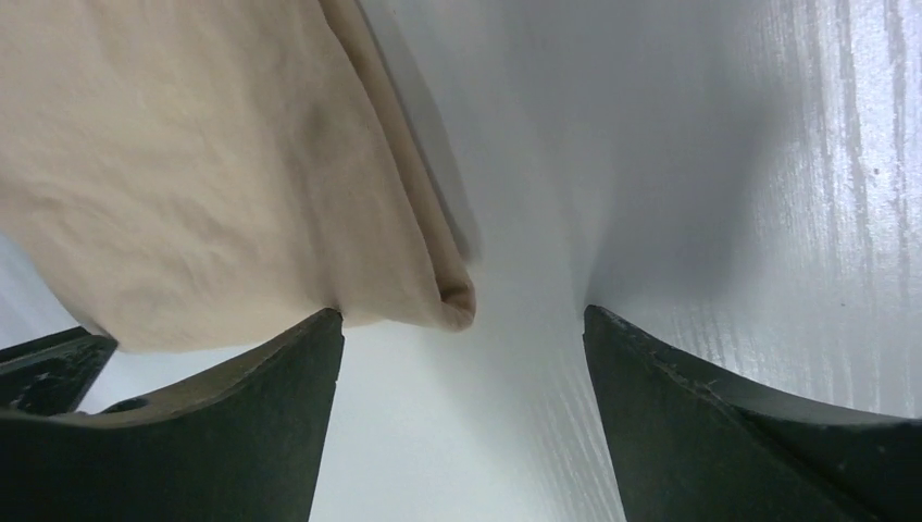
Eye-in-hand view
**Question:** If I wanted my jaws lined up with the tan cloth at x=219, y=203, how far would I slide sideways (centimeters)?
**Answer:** 9.6 cm left

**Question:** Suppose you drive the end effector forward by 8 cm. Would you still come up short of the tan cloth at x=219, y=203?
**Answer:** no

